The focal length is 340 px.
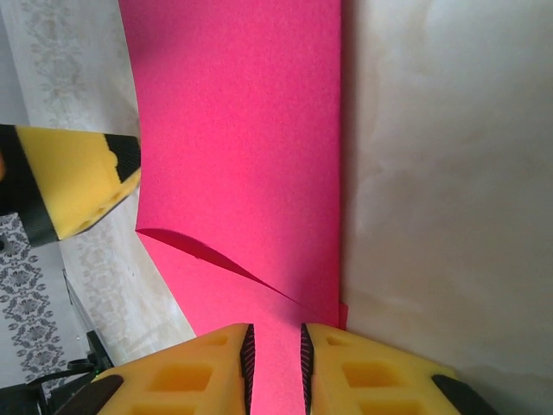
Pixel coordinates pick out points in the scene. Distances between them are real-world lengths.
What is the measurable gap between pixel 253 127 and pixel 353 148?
1.13 inches

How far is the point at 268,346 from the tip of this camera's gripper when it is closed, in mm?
18

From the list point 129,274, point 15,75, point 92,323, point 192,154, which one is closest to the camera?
point 192,154

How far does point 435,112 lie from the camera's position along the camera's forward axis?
5.8 cm

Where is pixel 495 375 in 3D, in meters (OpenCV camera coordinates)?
(0.039, 0.029, 0.060)

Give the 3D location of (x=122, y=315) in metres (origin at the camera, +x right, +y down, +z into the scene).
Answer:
(-0.140, 0.094, 0.305)

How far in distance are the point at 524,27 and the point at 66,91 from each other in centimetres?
31.9

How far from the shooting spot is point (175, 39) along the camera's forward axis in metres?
0.105

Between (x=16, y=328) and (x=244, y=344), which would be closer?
(x=244, y=344)

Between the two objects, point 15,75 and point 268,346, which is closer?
point 268,346

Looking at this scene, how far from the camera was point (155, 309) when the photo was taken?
21.8cm

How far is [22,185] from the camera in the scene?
158 mm

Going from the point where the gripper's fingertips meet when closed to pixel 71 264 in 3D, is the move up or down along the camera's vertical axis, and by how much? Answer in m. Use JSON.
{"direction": "down", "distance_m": 0.046}

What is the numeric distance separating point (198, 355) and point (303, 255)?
34 mm

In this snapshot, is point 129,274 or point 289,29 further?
point 129,274

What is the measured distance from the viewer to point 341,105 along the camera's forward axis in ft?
0.233

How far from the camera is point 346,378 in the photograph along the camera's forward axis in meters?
0.064

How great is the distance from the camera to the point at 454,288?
0.205 ft

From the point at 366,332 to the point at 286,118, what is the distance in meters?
0.055

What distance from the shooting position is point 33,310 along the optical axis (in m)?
0.638

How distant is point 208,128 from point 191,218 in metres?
0.036

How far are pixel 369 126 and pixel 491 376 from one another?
0.052 metres

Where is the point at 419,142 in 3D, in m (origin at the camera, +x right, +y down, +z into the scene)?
(0.026, -0.012, 0.061)

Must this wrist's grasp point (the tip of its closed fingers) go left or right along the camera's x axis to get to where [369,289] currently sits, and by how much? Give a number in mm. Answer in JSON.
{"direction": "right", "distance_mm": 21}

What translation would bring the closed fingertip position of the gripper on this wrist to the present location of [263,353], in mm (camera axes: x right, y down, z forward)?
(-5, 12, 19)

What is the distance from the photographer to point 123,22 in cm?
13.0

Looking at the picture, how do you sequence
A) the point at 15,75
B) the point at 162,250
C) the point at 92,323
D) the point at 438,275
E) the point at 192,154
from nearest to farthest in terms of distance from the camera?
the point at 438,275 → the point at 192,154 → the point at 162,250 → the point at 92,323 → the point at 15,75
